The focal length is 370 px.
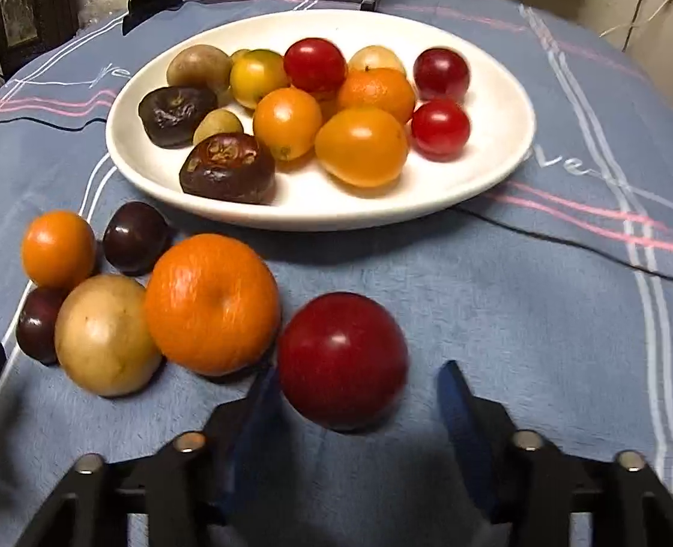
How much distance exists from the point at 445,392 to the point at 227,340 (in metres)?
0.069

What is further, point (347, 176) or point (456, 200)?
point (347, 176)

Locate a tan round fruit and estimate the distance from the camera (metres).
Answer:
(104, 334), 0.104 metres

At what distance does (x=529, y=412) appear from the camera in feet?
0.374

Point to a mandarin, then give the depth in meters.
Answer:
(212,304), 0.105 meters

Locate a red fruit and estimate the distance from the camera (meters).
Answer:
(341,359), 0.095 meters

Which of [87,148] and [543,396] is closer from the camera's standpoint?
[543,396]

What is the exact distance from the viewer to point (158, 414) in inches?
4.51

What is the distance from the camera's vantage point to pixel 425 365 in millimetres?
126

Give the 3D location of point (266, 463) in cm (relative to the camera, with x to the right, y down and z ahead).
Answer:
(-2.4, 6.1, 10.7)

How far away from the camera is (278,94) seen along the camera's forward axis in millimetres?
163

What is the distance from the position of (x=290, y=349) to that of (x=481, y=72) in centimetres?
23.1

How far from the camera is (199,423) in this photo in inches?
4.49

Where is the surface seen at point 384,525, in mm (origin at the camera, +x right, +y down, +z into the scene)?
(14, 79, 95)

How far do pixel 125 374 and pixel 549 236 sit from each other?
191mm

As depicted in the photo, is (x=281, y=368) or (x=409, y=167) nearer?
(x=281, y=368)

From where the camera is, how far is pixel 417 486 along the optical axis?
10.2 centimetres

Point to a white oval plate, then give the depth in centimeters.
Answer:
(305, 218), 12.3 centimeters

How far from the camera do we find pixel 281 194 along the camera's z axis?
168 mm

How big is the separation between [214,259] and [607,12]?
1.207 metres

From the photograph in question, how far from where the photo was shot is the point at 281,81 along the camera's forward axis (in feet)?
0.616
